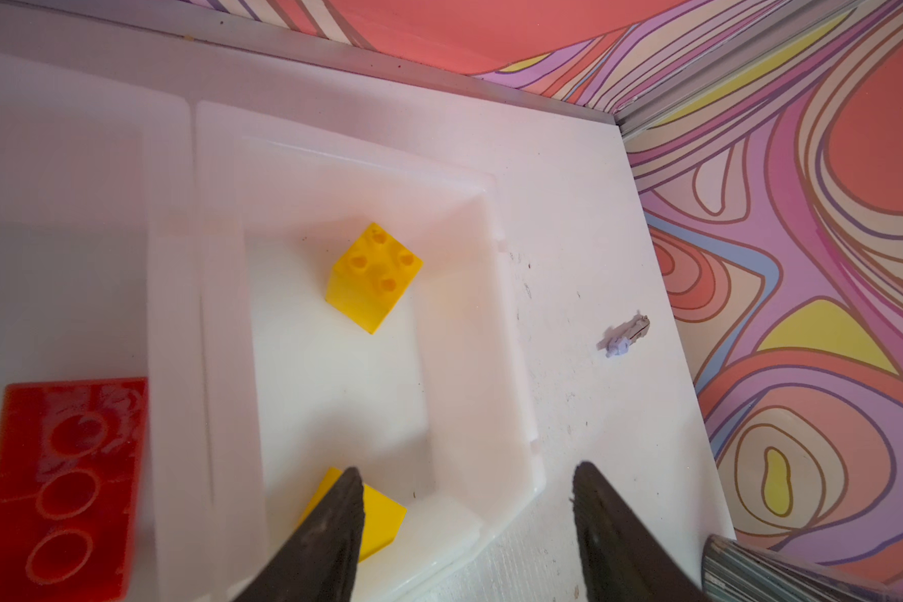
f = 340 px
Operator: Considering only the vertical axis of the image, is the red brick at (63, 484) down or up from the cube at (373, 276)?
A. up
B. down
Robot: B
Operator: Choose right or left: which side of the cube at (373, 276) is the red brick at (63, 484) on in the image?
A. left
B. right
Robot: A
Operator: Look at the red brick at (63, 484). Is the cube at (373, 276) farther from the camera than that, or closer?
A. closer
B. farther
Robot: B
